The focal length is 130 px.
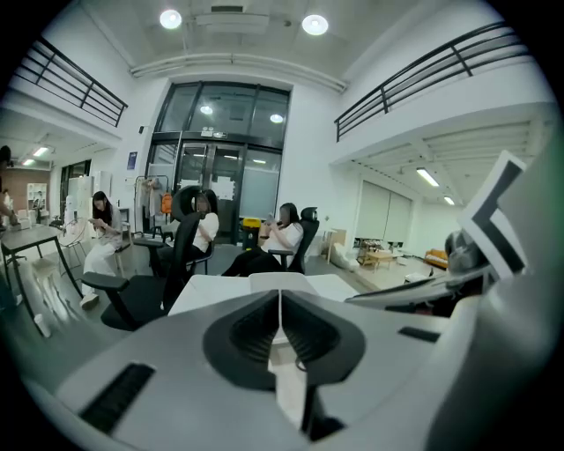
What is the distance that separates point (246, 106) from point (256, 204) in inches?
105.99

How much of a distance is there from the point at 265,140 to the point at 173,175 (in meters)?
2.379

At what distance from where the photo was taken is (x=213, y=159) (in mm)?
2728

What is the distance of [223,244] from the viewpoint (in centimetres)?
311.1

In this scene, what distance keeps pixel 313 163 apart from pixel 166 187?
3.502 metres

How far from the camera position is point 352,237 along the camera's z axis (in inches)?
142.70

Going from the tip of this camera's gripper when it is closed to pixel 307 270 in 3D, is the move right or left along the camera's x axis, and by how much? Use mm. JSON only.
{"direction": "right", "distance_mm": 490}

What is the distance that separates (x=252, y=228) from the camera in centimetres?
289.7

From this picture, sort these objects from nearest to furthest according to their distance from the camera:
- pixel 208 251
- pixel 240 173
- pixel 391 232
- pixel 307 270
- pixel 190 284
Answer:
pixel 190 284 → pixel 208 251 → pixel 307 270 → pixel 240 173 → pixel 391 232

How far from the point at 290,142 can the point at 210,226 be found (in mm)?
2707

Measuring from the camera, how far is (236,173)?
2.918m

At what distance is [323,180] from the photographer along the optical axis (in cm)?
316.6

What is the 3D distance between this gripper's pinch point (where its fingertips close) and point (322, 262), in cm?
305.0

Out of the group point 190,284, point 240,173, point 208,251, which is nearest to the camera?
point 190,284

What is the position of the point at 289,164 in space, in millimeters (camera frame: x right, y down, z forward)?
(180, -1444, 2932)

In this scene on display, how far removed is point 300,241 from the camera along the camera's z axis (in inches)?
51.94

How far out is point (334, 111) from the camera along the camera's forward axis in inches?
113.96

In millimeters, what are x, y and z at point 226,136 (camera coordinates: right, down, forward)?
(-1289, -2103, 2661)

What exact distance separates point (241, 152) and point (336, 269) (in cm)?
340.0

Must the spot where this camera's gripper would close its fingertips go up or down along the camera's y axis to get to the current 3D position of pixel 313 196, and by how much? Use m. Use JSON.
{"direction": "up", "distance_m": 0.773}

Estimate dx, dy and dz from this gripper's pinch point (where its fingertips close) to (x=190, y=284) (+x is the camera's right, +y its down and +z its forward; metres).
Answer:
(-0.349, 0.165, 0.310)

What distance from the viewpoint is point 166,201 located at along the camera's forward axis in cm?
224.3

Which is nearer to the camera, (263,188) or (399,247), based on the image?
(263,188)

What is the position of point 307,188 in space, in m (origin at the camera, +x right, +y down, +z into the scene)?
(0.634, -0.900, 3.116)

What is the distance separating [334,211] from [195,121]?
14.265ft

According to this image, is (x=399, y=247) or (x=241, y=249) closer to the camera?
(x=241, y=249)
